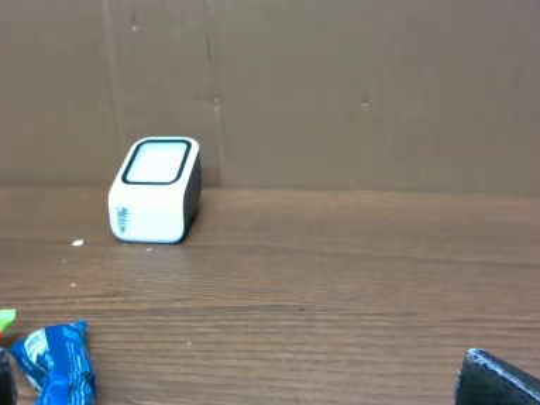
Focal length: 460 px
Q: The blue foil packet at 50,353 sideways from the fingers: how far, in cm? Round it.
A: 12 left
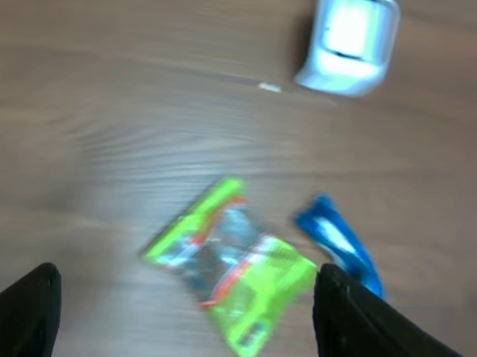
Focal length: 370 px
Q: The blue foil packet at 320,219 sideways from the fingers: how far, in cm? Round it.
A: 18 right
